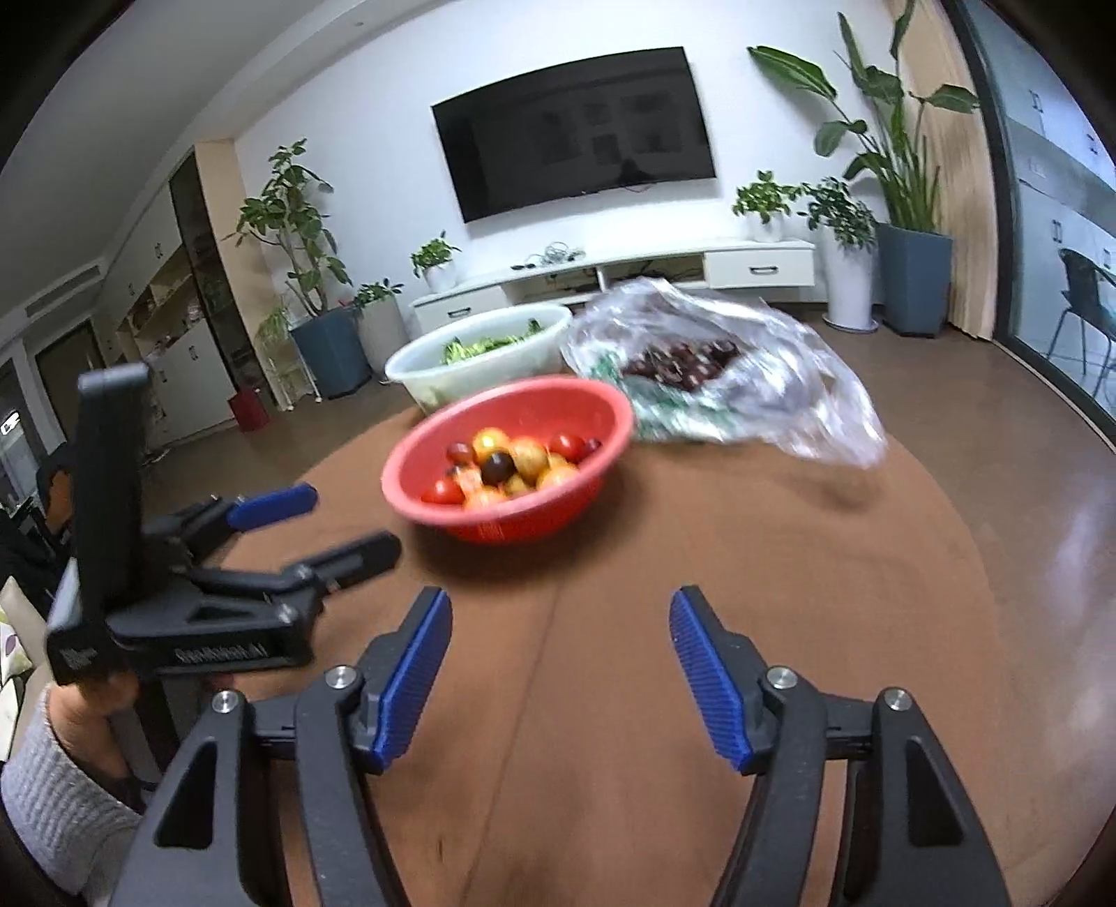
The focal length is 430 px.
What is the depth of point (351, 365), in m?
2.38
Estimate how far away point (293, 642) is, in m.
0.10
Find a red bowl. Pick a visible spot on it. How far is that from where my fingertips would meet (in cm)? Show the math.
Where the fingertips would meet: at (563, 602), depth ≈ 12.9 cm
Red bowl: at (540, 407), depth ≈ 39.1 cm
Forward = object depth - fingertip depth = 39.1 - 12.9 = 26.2 cm
Right of the fingertips ≈ -1.9 cm
Down from the fingertips ≈ -10.7 cm
Total distance = √(forward² + right² + down²) = √(26.2² + (-1.9)² + (-10.7)²) = 28.4 cm
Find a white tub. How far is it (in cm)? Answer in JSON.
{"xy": [436, 385], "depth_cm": 42.9}
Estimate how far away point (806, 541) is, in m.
0.24
